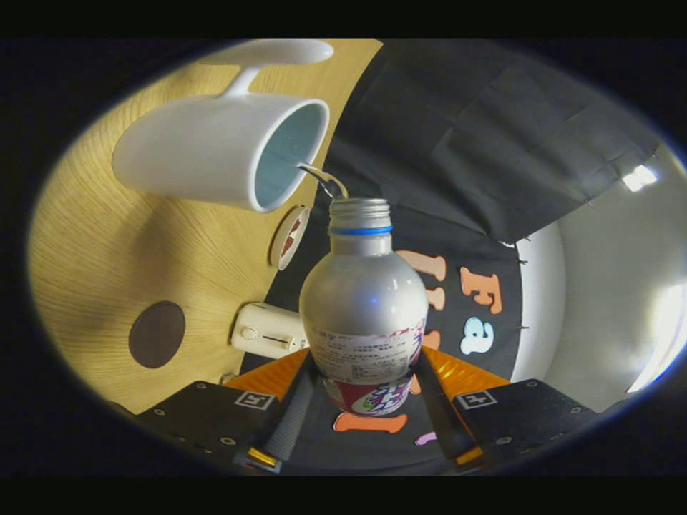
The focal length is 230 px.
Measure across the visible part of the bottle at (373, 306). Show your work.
True size ≈ 5.9 cm
Edge pixels: (301, 290), (425, 319)
Size in the image = sqrt((425 - 301)^2 + (319 - 290)^2) = 127 px
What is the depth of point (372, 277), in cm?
9.6
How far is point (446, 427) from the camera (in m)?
0.071
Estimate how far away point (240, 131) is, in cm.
5.9
